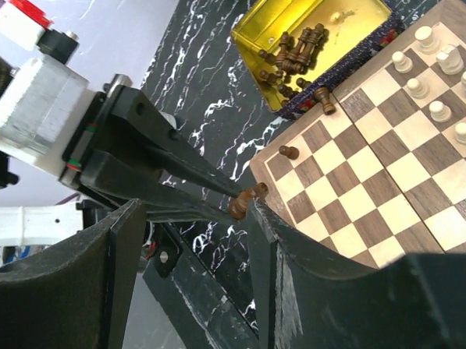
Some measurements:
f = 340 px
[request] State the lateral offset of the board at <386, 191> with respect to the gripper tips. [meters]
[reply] 0.19 right
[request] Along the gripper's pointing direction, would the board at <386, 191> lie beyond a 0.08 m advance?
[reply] Yes
